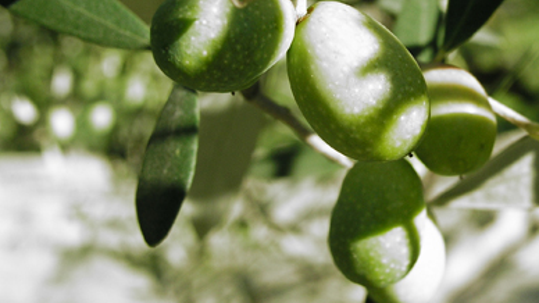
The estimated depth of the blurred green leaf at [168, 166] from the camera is 11 cm.
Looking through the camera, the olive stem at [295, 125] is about 11 cm away.
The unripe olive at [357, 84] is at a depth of 8 cm.
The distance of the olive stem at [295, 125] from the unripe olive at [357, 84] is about 3 cm.
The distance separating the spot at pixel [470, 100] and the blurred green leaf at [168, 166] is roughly 5 cm.
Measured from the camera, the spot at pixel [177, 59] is 8 cm away.
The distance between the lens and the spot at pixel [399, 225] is 10 cm.
